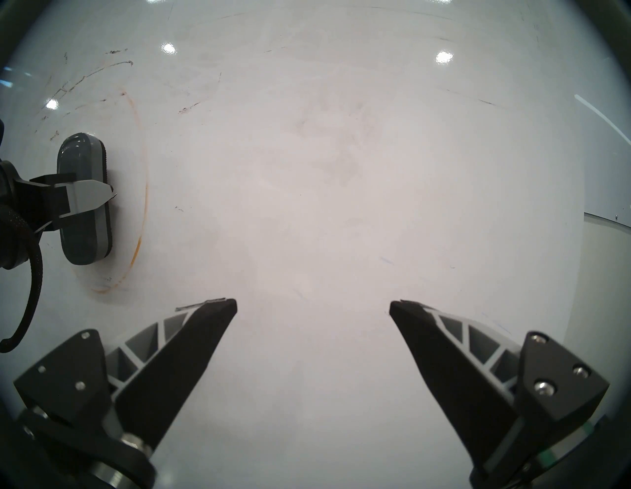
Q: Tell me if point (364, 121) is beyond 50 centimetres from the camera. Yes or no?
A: No.
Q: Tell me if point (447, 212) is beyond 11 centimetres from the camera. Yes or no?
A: Yes.
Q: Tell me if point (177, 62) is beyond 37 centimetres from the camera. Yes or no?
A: No.
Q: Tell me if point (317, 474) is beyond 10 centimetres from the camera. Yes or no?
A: Yes.
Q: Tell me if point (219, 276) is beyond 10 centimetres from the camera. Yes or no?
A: Yes.
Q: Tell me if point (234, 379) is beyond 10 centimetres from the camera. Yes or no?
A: Yes.
